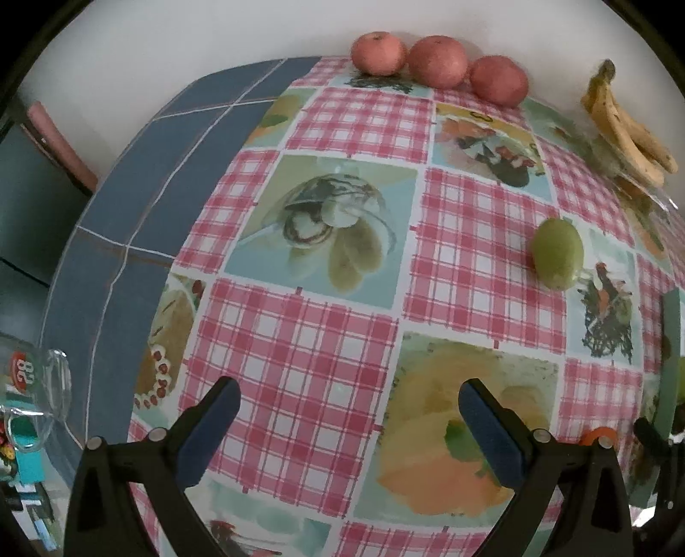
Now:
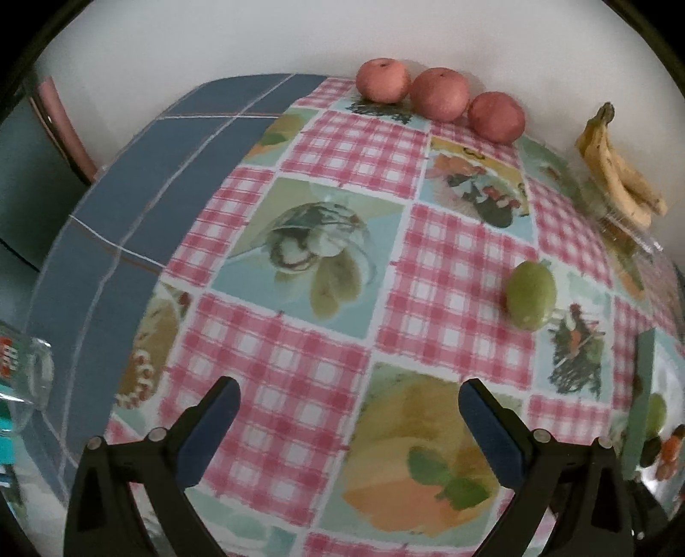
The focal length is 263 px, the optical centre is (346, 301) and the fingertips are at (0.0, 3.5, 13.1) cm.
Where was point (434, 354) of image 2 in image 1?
[465, 320]
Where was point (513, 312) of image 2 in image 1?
[541, 273]
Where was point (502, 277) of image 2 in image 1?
[526, 237]
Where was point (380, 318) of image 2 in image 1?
[406, 285]
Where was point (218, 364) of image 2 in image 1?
[236, 350]
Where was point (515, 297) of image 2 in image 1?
[542, 257]
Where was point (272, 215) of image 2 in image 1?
[281, 192]
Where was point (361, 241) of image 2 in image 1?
[377, 209]
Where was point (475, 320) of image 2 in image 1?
[504, 282]
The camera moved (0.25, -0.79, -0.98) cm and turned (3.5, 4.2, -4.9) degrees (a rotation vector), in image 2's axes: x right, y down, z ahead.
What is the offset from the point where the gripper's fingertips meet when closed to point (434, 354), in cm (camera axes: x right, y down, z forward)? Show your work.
In image 1: (465, 320)
Lens distortion: small
Corrected for the turn = (465, 320) rotated by (-3.5, -4.2, 4.9) degrees = (441, 345)
Disparity in y = 345 - 354 = -9 px, too small to triangulate
Depth ≈ 16.1 cm
Right of the camera ≈ 5.6 cm
Down from the camera ≈ 3.4 cm
Offset = (right, down, depth) - fingertips = (5.6, 3.4, 16.1) - (0.0, 3.5, 13.1) = (5.6, -0.1, 3.0) cm
Between the fingers? no
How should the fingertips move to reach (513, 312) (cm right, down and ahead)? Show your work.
In image 1: (541, 273)
Lens distortion: too large to triangulate
Depth ≈ 15.2 cm
Right of the camera ≈ 11.2 cm
Down from the camera ≈ 0.8 cm
Offset = (right, down, depth) - fingertips = (11.2, 0.8, 15.2) - (0.0, 3.5, 13.1) = (11.2, -2.7, 2.1) cm
Between the fingers? no
